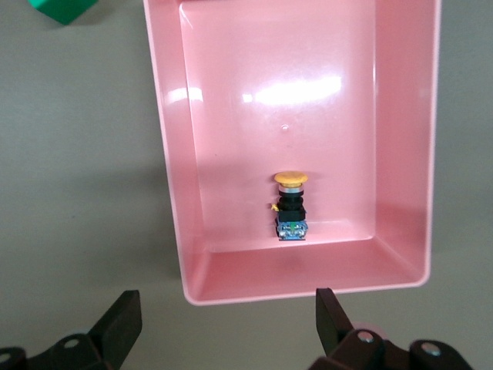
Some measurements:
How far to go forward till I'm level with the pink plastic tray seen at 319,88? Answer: about 19.9 cm
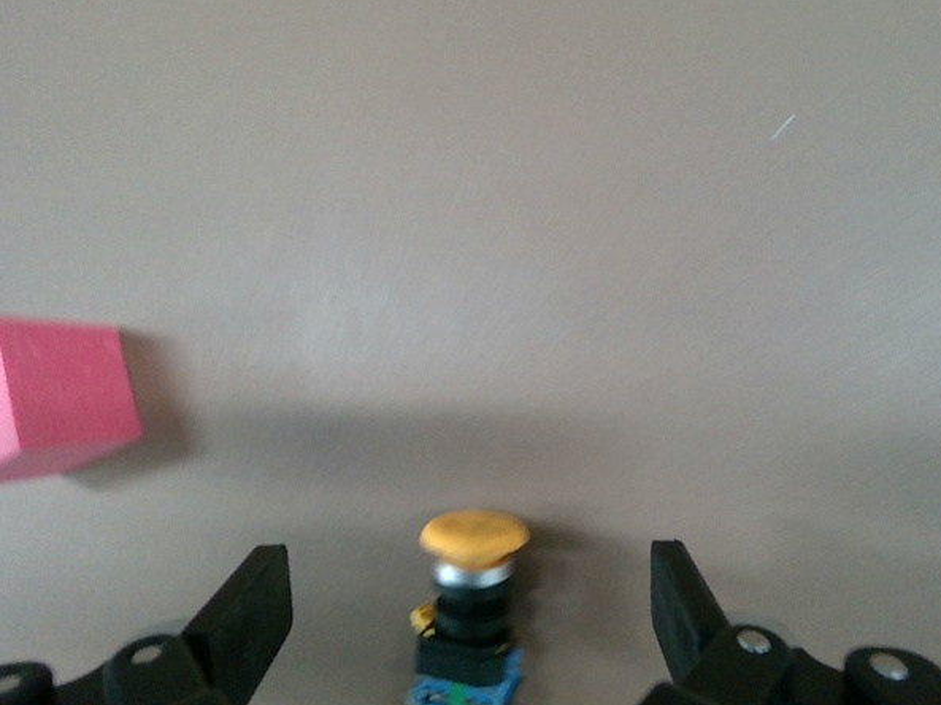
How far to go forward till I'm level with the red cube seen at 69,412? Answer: about 10.7 cm
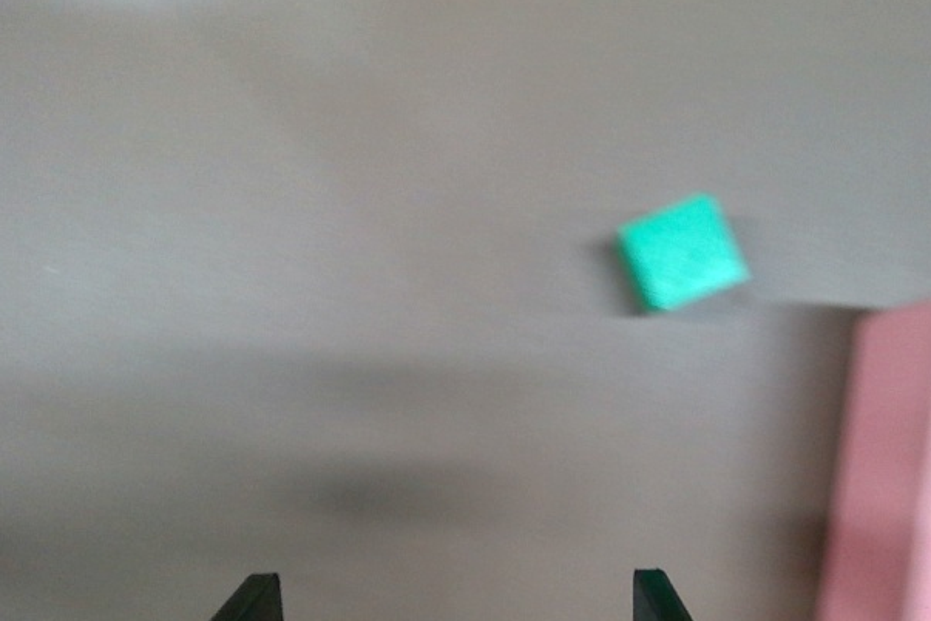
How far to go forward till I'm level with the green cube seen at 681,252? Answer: about 15.8 cm
